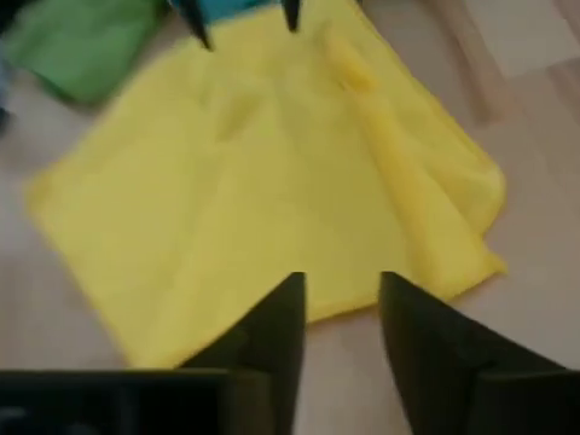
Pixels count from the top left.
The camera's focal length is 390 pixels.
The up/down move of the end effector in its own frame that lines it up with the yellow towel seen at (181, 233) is 4.0 centimeters down.
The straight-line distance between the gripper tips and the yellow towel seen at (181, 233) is 16.8 centimeters.
